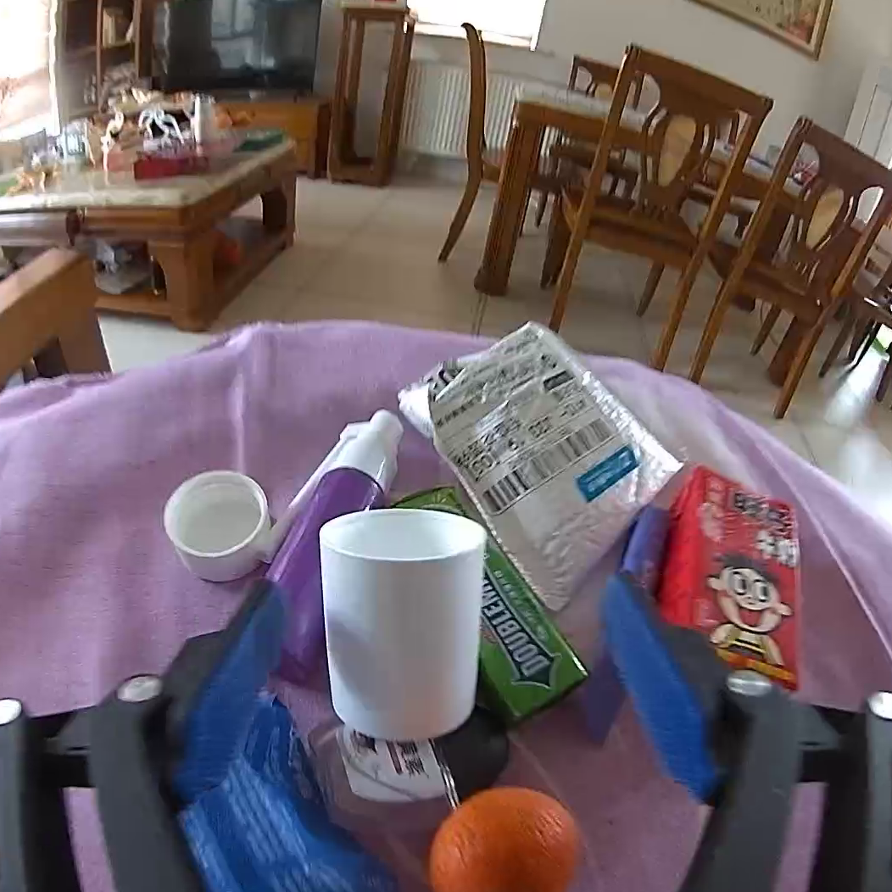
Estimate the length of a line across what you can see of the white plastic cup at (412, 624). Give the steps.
Physical size ≈ 3.4 cm
Opposite edges: (325, 624), (479, 624)
Size in the image = 479 - 325 = 154 px
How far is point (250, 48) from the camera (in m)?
2.332
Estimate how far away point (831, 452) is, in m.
1.615
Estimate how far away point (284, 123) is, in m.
2.498
